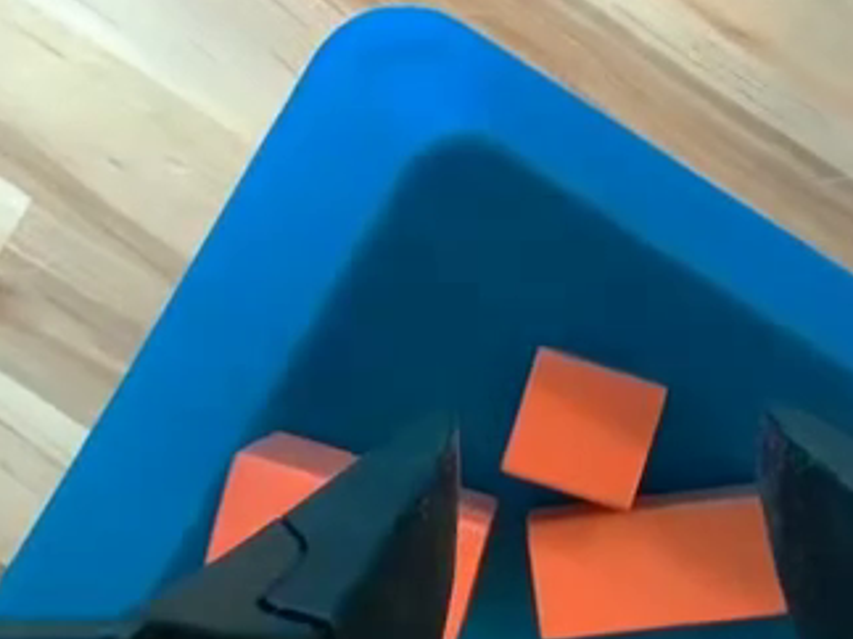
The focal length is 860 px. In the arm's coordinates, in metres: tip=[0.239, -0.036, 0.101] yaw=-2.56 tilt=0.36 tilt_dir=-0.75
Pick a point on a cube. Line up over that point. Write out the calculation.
Cube: at (587, 421)
Where the gripper would land: (617, 375)
Error right in the picture: about -0.007 m
Error up in the picture: about -0.010 m
Picture right, in the arm's axes = (cos(yaw), sin(yaw)) = (cos(-2.56), sin(-2.56)) = (-0.836, -0.549)
Picture up, in the arm's axes = (-sin(yaw), cos(yaw)) = (0.549, -0.836)
Move = error right * picture right + error up * picture up = -0.007 * (-0.836, -0.549) + (-0.010) * (0.549, -0.836) = (0.000, 0.012) m
Goal = tip + move = (0.239, -0.036) + (0.000, 0.012) = (0.239, -0.024) m
Length of the move = sqrt(0.000^2 + 0.012^2) = 0.012 m
Lined up before the move (within 0.02 m)? 0.012 < 0.02, so yes
